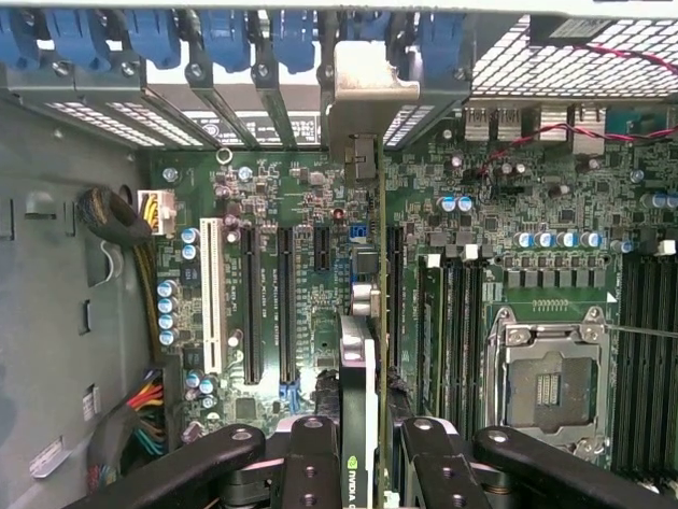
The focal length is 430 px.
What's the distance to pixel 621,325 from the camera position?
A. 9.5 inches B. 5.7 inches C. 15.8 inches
A. 9.5 inches
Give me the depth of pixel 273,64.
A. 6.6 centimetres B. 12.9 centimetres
B. 12.9 centimetres
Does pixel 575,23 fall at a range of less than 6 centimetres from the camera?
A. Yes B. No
B. No
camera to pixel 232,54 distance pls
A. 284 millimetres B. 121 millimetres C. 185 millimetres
B. 121 millimetres
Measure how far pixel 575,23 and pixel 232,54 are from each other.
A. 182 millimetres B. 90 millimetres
B. 90 millimetres
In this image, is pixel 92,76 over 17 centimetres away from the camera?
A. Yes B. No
B. No
